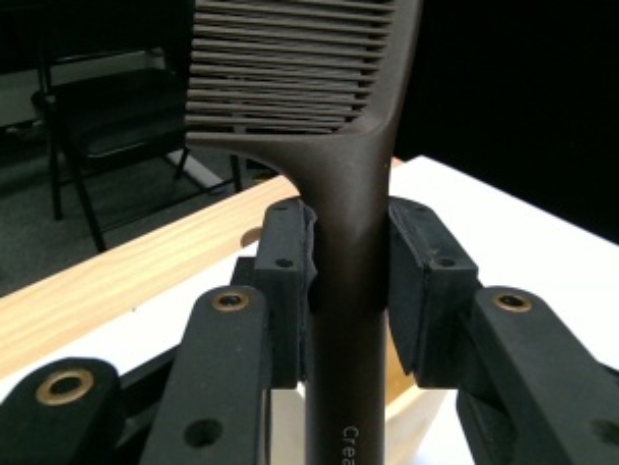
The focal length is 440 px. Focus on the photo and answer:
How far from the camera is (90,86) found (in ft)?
3.832

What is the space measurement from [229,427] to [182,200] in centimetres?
153.5

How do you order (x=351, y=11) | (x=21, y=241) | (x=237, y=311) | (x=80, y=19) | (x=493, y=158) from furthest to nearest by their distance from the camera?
(x=21, y=241) > (x=493, y=158) > (x=80, y=19) > (x=351, y=11) > (x=237, y=311)

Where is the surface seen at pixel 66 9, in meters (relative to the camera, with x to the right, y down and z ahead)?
(-0.431, -0.395, 0.786)

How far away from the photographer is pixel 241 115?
0.312 feet

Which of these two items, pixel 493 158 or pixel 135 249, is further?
pixel 493 158

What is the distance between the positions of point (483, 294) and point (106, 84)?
1.313 meters

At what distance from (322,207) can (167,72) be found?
134.3 centimetres

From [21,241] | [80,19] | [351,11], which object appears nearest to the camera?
[351,11]

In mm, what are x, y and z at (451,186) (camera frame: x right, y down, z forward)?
(164, -53, 511)

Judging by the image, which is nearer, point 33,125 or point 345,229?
point 345,229

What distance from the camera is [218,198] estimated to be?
5.115ft

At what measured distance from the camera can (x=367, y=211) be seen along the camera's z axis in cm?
9.8

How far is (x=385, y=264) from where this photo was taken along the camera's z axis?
10.1 centimetres

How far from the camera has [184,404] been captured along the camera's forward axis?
0.052 meters

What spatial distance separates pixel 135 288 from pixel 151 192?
1.284 meters

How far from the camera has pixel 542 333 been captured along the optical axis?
0.212 feet

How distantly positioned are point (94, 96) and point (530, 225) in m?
1.072

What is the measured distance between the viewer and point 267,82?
9.4 cm

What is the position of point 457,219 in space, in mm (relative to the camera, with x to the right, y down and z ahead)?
(155, -14, 461)

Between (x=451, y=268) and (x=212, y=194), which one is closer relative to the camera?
(x=451, y=268)

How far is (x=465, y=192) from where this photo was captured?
0.502 meters

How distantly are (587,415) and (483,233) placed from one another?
16.53 inches
